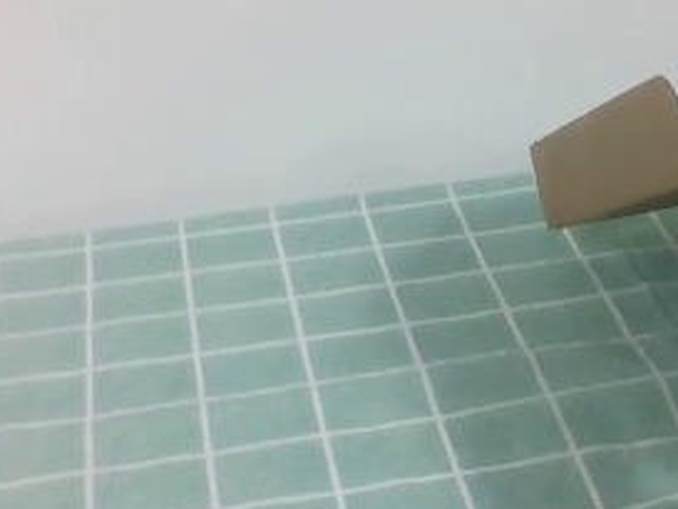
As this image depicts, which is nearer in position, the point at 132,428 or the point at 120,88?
the point at 132,428

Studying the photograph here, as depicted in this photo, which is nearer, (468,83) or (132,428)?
(132,428)

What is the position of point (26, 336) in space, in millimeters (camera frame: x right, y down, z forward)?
(-143, 38, 699)

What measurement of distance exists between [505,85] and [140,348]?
239mm

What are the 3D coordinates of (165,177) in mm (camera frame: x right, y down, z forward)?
(-88, -39, 780)

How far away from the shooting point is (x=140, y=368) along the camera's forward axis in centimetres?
66.4

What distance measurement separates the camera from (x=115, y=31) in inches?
29.04

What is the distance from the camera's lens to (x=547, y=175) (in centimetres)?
66.8

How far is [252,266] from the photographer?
737 millimetres

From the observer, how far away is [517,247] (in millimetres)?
729

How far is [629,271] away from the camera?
0.698m

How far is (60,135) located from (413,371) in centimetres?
23.4

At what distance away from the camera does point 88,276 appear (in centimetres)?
74.4

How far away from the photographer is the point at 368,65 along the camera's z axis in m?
0.763

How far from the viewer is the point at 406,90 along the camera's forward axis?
77.2cm

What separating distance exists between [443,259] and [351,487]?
18.2cm

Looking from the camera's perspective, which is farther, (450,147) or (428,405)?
(450,147)

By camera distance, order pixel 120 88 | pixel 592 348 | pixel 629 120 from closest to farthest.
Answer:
pixel 629 120, pixel 592 348, pixel 120 88

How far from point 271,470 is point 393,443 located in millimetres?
50

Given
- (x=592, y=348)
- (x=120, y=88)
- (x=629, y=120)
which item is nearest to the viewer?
(x=629, y=120)

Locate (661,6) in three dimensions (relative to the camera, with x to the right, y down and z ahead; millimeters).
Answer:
(164, -126, 766)

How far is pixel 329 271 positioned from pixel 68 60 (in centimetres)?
16.1

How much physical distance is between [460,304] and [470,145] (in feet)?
0.437
